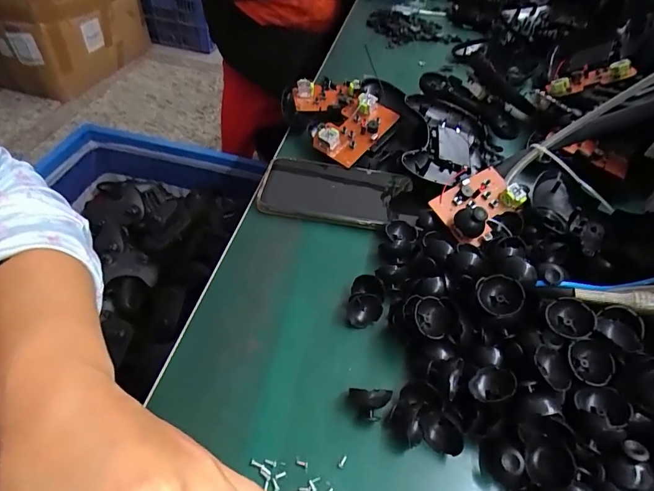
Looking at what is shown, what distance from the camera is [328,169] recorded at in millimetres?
423

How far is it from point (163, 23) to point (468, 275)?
2.77m

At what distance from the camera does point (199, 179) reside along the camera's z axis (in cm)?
106.9

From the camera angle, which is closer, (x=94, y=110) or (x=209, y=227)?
(x=209, y=227)

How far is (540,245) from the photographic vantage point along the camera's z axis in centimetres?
33.5

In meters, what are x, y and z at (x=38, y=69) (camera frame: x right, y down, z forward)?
(-1.298, -0.789, 1.836)

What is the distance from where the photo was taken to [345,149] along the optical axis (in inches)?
17.04

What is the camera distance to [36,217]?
0.842 feet

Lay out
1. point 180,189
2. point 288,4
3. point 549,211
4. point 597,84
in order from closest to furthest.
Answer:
point 549,211 < point 597,84 < point 288,4 < point 180,189

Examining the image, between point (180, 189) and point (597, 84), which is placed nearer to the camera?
point (597, 84)

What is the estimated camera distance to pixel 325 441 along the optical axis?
0.817 feet

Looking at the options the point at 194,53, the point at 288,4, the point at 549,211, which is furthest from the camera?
the point at 194,53

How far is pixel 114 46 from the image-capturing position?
2.37 metres

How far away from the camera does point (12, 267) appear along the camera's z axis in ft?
0.74

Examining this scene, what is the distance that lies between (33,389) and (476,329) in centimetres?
25.3

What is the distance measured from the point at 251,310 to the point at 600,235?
1.049ft

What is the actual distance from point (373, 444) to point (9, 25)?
2.21m

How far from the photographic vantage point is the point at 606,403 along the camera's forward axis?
24.1cm

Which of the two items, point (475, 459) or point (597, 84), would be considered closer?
point (475, 459)

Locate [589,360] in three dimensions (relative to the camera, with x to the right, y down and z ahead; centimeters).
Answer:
(16.2, 7.1, 25.3)

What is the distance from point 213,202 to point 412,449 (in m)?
0.92

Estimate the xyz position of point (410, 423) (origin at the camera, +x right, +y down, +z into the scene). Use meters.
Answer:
(0.051, 0.108, 0.248)

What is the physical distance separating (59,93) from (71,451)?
2290 mm
